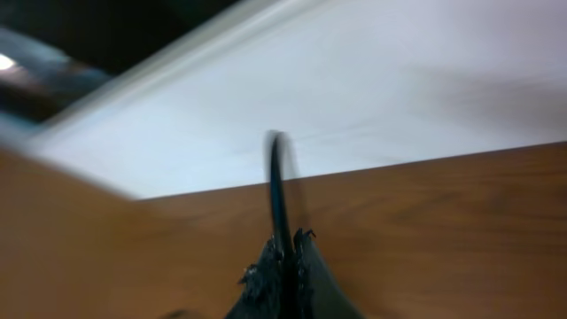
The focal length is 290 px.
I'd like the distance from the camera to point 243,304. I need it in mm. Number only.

61

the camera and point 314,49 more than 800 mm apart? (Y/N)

N

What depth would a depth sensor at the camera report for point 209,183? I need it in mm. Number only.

813

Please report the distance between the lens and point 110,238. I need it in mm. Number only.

948

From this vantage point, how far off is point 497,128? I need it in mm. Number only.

412

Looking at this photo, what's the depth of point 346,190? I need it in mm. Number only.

585

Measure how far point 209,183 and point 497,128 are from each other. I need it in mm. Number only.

663

